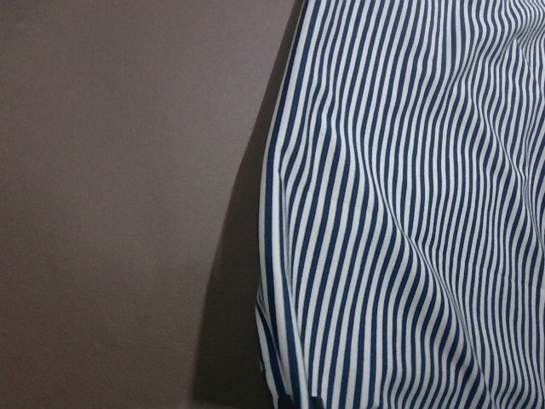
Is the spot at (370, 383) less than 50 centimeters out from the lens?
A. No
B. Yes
B
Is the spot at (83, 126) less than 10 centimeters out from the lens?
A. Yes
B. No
B
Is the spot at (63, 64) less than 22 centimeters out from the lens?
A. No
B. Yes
B
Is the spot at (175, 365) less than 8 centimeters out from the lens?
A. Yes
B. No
B
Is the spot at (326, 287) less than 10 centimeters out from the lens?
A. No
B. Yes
A
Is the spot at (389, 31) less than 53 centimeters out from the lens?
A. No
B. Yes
B
